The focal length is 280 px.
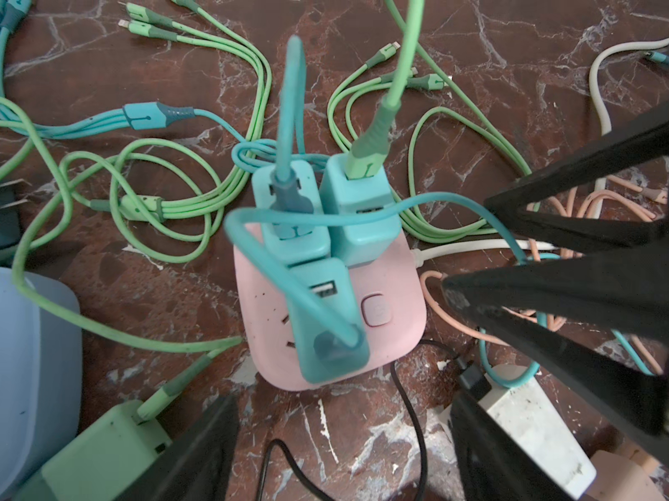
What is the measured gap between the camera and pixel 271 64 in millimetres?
227

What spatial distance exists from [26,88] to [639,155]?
33.8cm

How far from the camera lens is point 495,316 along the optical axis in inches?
3.98

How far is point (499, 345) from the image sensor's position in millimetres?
186

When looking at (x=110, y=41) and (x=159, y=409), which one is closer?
(x=159, y=409)

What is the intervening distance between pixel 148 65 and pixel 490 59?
290 mm

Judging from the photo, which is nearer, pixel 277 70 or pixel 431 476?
pixel 431 476

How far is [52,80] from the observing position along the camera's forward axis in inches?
8.02

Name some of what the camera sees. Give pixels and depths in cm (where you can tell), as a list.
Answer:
- black cable (411, 412)
- green adapter (105, 455): 12.9 cm
- green cable (403, 56)
- pink socket (397, 294): 15.6 cm

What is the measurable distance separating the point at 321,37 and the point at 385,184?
0.622ft

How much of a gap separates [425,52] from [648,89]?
0.770 ft

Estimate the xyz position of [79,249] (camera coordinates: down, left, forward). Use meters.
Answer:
(-0.001, 0.154, 0.176)

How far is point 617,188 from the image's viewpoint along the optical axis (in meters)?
0.23

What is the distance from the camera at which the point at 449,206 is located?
0.689ft

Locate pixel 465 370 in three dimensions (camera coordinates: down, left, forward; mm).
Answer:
(65, -76, 160)

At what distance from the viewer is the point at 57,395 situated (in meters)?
0.14

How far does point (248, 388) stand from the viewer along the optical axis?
16.4 centimetres

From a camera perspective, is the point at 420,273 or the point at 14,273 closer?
the point at 14,273
